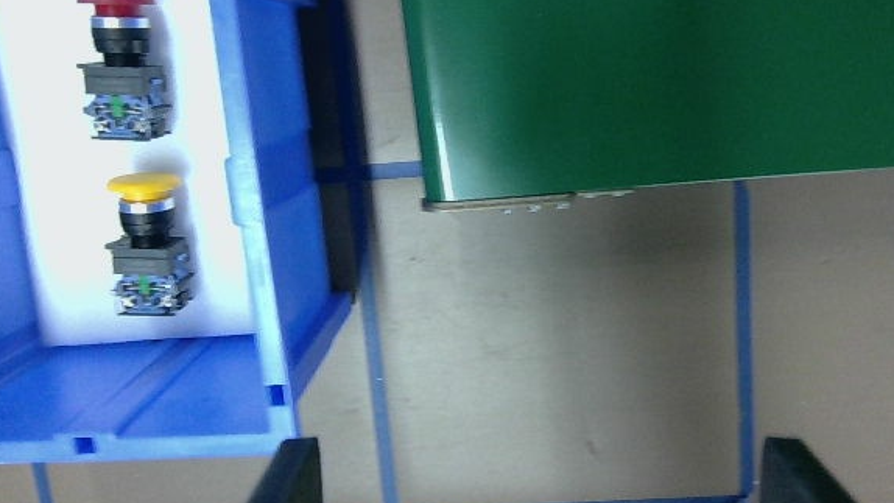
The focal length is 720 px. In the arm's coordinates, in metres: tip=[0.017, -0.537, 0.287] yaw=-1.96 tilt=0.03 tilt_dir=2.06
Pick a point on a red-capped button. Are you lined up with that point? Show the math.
Red-capped button: at (111, 3)
Spot straight below the gripper: (523, 219)
Gap right in the image: about -0.211 m
Gap up in the image: about 0.130 m
Image right, in the arm's axes = (cos(yaw), sin(yaw)) = (cos(-1.96), sin(-1.96)) = (-0.379, -0.925)
Image up, in the arm's axes = (-sin(yaw), cos(yaw)) = (0.925, -0.379)
Move = gap right * image right + gap up * image up = -0.211 * (-0.379, -0.925) + 0.130 * (0.925, -0.379) = (0.200, 0.146) m
Goal = tip + move = (0.017, -0.537) + (0.200, 0.146) = (0.217, -0.391) m
Distance to move = sqrt(0.200^2 + 0.146^2) = 0.248 m
Lined up (within 0.02 m)? 0.248 >= 0.02, so no
